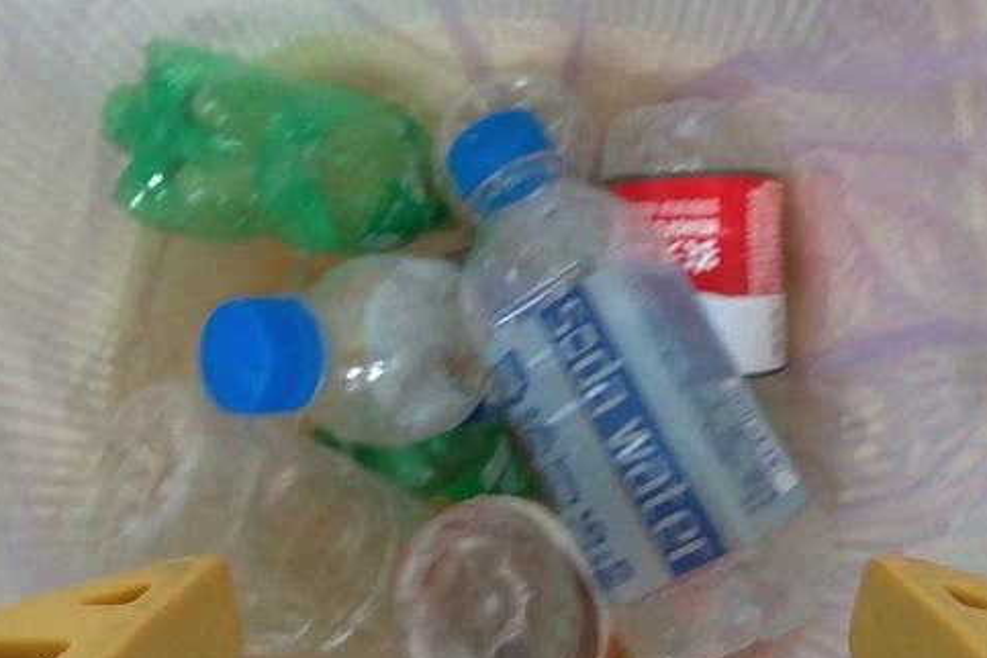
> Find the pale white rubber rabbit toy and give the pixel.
Not found.
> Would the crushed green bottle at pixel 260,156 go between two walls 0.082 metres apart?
Yes.
